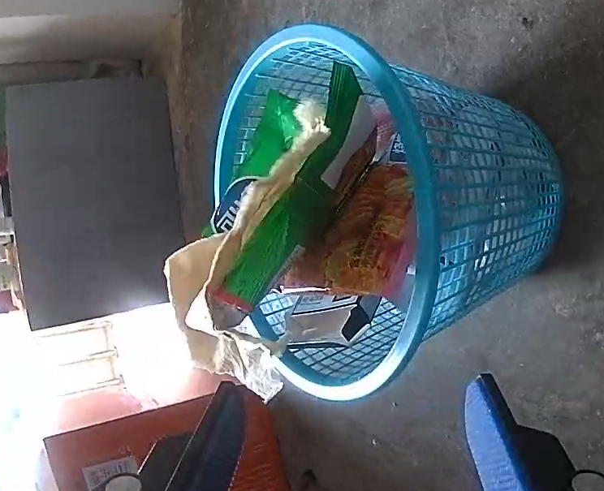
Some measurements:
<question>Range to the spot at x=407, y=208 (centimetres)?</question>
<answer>26.5cm</answer>
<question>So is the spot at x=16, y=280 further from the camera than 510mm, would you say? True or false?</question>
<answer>true</answer>
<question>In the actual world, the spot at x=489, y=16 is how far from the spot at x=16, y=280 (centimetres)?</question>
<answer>104.9cm</answer>
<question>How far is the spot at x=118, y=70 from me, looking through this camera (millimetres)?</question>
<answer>1166mm</answer>
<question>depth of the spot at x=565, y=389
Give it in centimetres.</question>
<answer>38.8cm</answer>
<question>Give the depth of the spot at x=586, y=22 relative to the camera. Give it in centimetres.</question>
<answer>32.6cm</answer>
